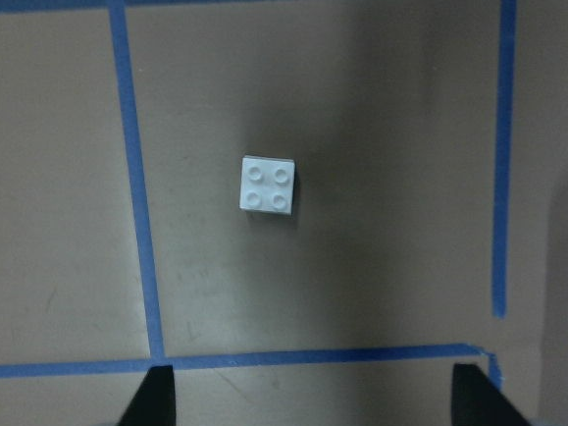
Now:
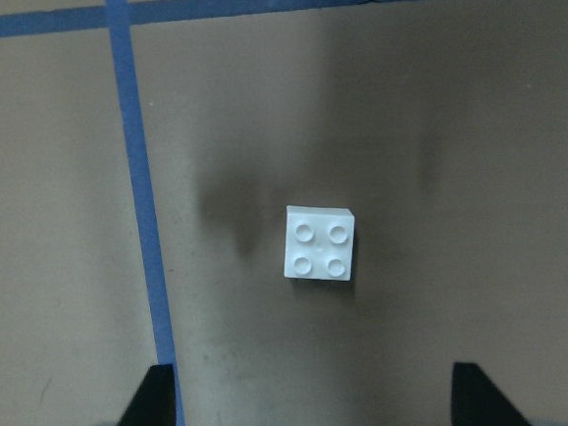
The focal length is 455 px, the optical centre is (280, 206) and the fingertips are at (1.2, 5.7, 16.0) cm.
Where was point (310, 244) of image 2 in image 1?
[260, 183]
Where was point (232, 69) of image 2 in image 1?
[205, 45]
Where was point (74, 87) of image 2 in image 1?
[79, 54]
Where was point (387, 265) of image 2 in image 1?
[322, 205]
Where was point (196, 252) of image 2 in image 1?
[173, 190]
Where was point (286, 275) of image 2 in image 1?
[241, 207]
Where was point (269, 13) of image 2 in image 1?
[233, 2]
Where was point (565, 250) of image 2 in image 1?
[463, 201]
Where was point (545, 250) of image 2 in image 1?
[447, 200]
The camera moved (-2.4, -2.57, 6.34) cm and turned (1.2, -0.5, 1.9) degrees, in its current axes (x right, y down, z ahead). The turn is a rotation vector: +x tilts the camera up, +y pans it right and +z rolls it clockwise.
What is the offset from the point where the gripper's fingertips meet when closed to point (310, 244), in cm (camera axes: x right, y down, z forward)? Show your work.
In image 1: (260, 183)
Lens distortion: small
Corrected for the turn = (260, 183) rotated by (-1.2, 0.5, -1.9) degrees = (263, 193)
Parallax in y = 193 - 244 = -51 px
Pixels from centre = 193 - 206 = -13 px
Depth = (focal length * move down - pixels from centre * move ahead) / parallax = (455 * (-2.57) - (-13) * 6.34) / (-51) = (-1169.35 - (-82.42)) / (-51) = -1086.93 / (-51) = 21.3 cm
Right of the camera = (x - centre x) * depth / focal length = (310 - 280) * 21.3 / 455 = 1.4 cm
Down from the camera = (y - centre y) * depth / focal length = (244 - 206) * 21.3 / 455 = 1.8 cm
Offset = (right, down, depth) - fingertips = (1.4, 1.8, 21.3) - (1.2, 5.7, 16.0) = (0.2, -3.9, 5.3) cm
Between the fingers? no
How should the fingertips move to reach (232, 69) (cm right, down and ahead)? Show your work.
In image 1: (205, 45)
Lens distortion: small
Corrected for the turn = (205, 45) rotated by (-1.2, 0.5, -1.9) degrees = (204, 58)
Parallax in x = 204 - 232 = -28 px
Pixels from centre = 204 - 280 = -76 px
Depth = (focal length * move right - pixels from centre * move ahead) / parallax = (455 * (-2.4) - (-76) * 6.34) / (-28) = (-1092 - (-481.84)) / (-28) = -610.16 / (-28) = 21.8 cm
Right of the camera = (x - centre x) * depth / focal length = (232 - 280) * 21.8 / 455 = -2.3 cm
Down from the camera = (y - centre y) * depth / focal length = (69 - 206) * 21.8 / 455 = -6.6 cm
Offset = (right, down, depth) - fingertips = (-2.3, -6.6, 21.8) - (1.2, 5.7, 16.0) = (-3.5, -12.3, 5.8) cm
Between the fingers? no
